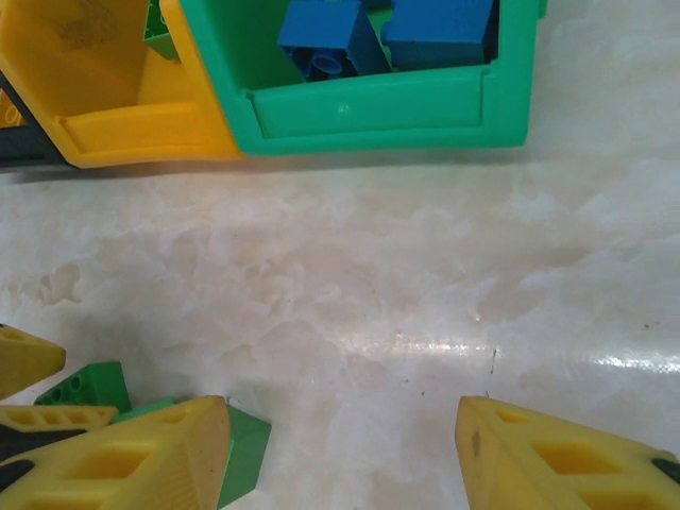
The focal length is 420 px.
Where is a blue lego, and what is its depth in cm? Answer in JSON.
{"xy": [326, 37], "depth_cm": 15.8}
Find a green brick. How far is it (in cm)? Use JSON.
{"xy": [98, 385], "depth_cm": 22.4}
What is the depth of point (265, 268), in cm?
21.4
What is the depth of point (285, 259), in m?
0.210
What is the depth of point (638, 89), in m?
0.159
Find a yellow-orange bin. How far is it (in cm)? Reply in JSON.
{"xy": [125, 90], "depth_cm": 25.8}
